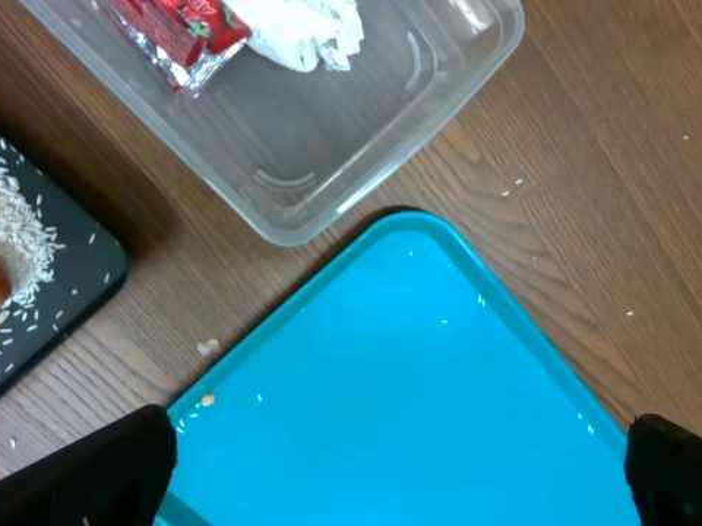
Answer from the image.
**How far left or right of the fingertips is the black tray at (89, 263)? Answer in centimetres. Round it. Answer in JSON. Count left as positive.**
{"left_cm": 20}

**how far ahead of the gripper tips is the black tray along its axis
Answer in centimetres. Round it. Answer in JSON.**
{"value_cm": 20}

